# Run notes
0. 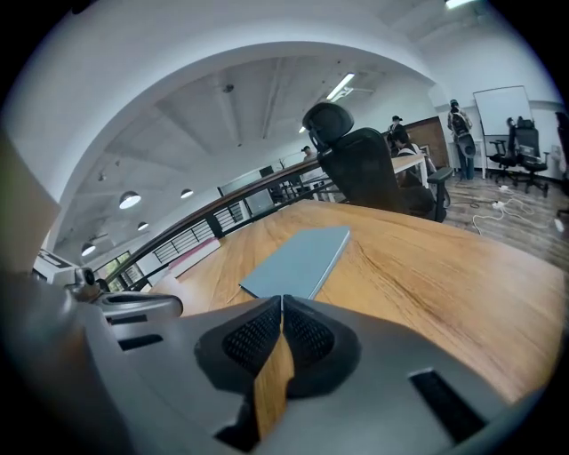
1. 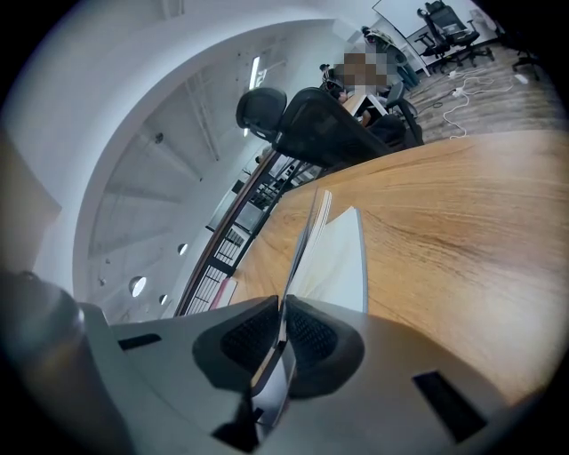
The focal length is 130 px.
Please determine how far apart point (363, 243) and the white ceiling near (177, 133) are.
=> 4.23 m
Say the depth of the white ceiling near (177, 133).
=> 2.35 m
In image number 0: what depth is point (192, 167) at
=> 4.25 m
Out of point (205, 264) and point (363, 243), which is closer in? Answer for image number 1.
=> point (363, 243)
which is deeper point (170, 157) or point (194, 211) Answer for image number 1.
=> point (194, 211)
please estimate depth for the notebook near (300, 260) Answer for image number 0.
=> 0.24 m
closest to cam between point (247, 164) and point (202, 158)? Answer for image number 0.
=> point (202, 158)
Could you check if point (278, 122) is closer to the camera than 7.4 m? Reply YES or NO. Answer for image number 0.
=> YES
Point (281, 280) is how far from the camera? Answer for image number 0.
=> 0.22 m
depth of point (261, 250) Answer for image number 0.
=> 0.39 m
